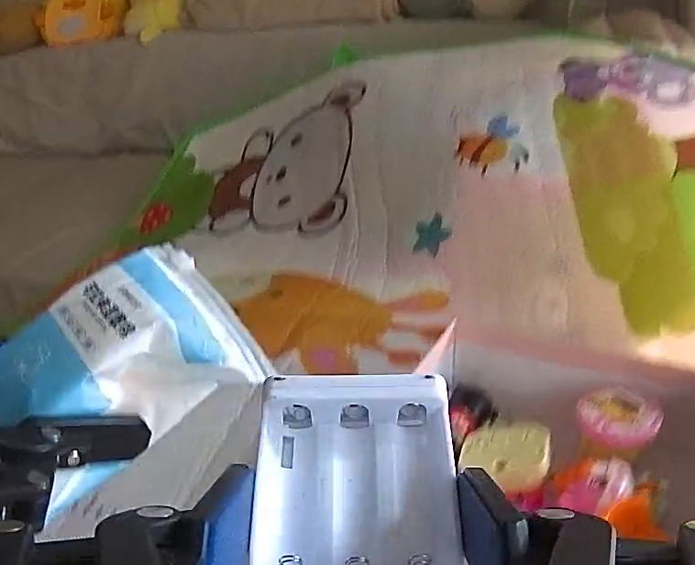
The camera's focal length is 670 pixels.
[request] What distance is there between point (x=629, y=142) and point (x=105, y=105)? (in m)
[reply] 1.326 meters
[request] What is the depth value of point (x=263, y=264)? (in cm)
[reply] 78.7 centimeters
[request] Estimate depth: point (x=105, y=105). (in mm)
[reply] 1566 millimeters
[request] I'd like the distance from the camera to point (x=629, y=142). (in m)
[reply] 0.596 meters
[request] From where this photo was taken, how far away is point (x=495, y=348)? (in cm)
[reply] 45.9 centimeters
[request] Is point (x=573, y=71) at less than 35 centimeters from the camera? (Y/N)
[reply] N
